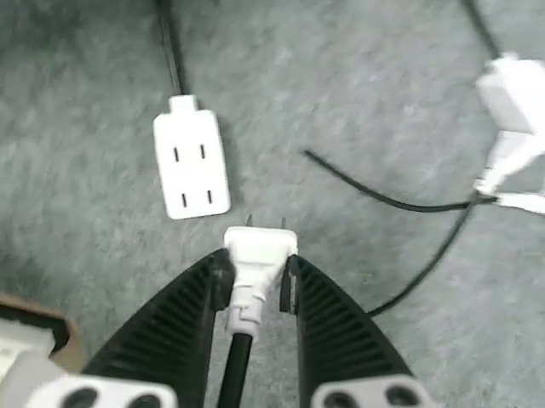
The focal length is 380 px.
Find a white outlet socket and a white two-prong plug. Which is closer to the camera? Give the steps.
White outlet socket: pixel (192, 166), depth ≈ 17.7 cm
White two-prong plug: pixel (260, 246), depth ≈ 12.5 cm
Compare the depths: 12.5 < 17.7
Closer: white two-prong plug
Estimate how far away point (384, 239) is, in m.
0.231
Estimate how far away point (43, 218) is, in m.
0.189
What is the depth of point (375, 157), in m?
0.216
